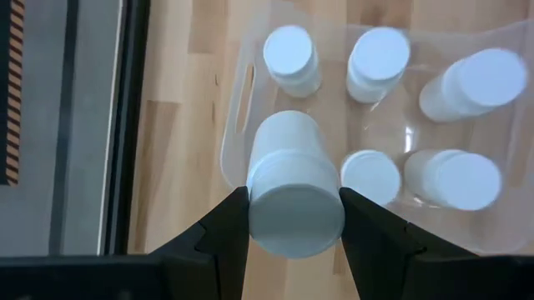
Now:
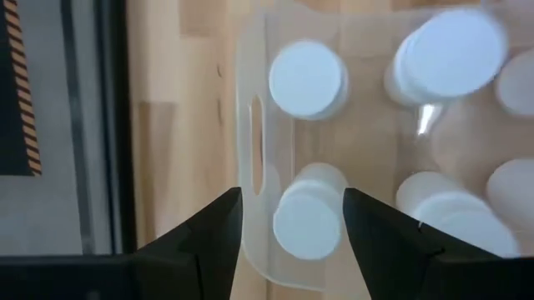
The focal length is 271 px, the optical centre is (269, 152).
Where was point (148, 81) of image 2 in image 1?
[157, 85]
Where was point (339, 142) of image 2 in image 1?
hidden
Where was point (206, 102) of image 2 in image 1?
[203, 104]
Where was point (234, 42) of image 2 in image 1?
[229, 59]
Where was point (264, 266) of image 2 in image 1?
hidden
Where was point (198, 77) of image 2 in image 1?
[199, 85]
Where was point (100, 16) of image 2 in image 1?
[125, 32]
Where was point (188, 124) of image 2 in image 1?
[187, 121]
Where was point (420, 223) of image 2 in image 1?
on the gripper
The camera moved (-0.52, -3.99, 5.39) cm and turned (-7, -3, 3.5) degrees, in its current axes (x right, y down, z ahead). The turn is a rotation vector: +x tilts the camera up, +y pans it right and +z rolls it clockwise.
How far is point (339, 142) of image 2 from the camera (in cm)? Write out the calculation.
In image 1: hidden, so can't triangulate
Estimated depth ≈ 20.4 cm
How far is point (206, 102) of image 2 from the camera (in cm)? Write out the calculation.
In image 1: (203, 104)
Lens distortion: small
With the camera's turn undone = (203, 104) rotated by (7, 3, -3.5) degrees = (212, 74)
Disparity in y = 74 - 102 = -28 px
Pixels from centre = 74 - 152 = -78 px
Depth = (focal length × move down - pixels from centre × move ahead) / disparity = (271 × (-3.99) - (-78) × 5.39) / (-28) = (-1081.29 - (-420.42)) / (-28) = -660.87 / (-28) = 23.6 cm
